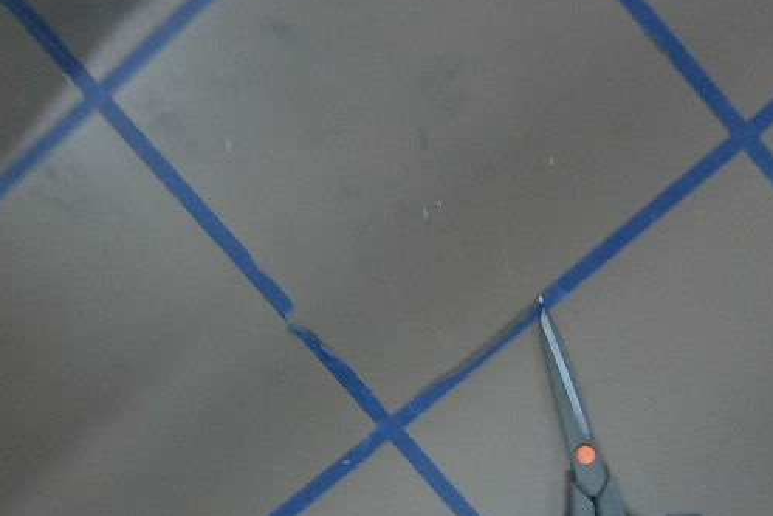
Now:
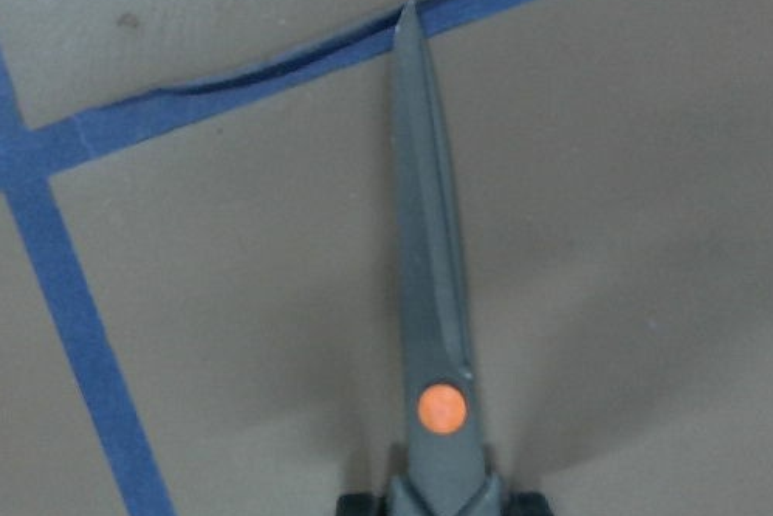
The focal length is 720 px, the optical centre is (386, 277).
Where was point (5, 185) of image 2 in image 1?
[388, 437]
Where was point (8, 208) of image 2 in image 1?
[393, 445]
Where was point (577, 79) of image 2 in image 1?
[584, 322]
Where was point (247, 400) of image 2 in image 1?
[507, 481]
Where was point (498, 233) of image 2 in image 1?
[577, 386]
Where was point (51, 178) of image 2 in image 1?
[405, 428]
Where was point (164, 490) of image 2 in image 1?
out of view
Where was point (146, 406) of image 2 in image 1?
[470, 498]
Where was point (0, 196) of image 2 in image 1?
[388, 441]
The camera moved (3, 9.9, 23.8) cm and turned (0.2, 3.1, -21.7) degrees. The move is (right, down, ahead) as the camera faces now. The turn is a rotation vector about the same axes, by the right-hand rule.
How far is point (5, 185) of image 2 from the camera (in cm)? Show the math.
In image 1: (388, 437)
Lens distortion: small
Corrected for the turn = (388, 437) rotated by (-0.2, -3.1, 21.7) degrees = (290, 422)
Disparity in x = 290 - 5 = 285 px
Pixels from centre = 290 - 386 = -96 px
Depth = (focal length · move right - pixels from centre · move ahead) / disparity = (720 · 3 - (-96) · 23.8) / 285 = (2160 - (-2284.8)) / 285 = 4444.8 / 285 = 15.6 cm
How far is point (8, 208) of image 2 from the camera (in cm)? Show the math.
In image 1: (393, 445)
Lens distortion: small
Corrected for the turn = (393, 445) rotated by (-0.2, -3.1, 21.7) degrees = (292, 431)
Disparity in x = 292 - 8 = 284 px
Pixels from centre = 292 - 386 = -94 px
Depth = (focal length · move right - pixels from centre · move ahead) / disparity = (720 · 3 - (-94) · 23.8) / 284 = (2160 - (-2237.2)) / 284 = 4397.2 / 284 = 15.5 cm
